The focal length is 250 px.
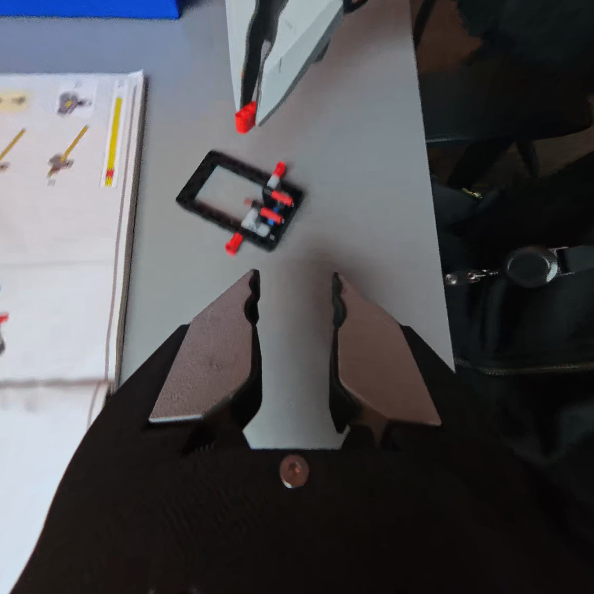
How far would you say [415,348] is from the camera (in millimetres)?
83

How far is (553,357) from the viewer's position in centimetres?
17.3

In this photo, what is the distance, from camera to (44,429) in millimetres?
160

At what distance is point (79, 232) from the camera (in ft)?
0.633

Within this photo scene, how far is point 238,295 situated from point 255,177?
13.5 centimetres

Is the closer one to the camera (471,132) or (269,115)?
(269,115)

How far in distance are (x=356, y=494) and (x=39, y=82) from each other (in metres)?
0.373

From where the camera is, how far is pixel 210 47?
24.1 centimetres

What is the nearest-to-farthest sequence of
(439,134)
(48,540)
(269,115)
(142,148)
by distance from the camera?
(48,540), (269,115), (142,148), (439,134)

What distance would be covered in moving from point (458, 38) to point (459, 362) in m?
1.678

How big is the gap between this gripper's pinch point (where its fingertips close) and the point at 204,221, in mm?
103

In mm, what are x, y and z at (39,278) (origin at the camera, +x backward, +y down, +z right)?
(-184, -14, -190)

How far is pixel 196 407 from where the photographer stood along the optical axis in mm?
65

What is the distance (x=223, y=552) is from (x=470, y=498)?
46mm

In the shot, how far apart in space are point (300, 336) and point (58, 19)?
38.5cm

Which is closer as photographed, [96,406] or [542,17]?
[96,406]

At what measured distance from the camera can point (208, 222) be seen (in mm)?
204

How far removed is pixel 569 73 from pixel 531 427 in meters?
0.320

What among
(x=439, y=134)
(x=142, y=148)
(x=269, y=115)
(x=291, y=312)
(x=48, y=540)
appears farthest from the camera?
(x=439, y=134)

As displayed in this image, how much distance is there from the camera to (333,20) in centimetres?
11.8

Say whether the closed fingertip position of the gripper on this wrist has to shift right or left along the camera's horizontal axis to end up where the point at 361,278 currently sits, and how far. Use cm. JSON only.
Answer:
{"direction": "right", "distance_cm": 5.1}

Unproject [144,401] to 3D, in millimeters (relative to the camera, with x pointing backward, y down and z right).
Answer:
(-67, 28, -41)

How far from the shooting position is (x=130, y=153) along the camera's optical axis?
0.683ft

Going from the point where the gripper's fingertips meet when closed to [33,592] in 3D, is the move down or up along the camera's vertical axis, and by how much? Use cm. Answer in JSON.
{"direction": "down", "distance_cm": 6.1}

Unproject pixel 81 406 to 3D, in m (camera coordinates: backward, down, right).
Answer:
(-0.162, 0.071, -0.140)

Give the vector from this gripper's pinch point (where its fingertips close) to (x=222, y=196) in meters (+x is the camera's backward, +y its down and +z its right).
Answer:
(-0.056, -0.069, -0.062)

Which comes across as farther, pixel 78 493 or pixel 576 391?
pixel 576 391
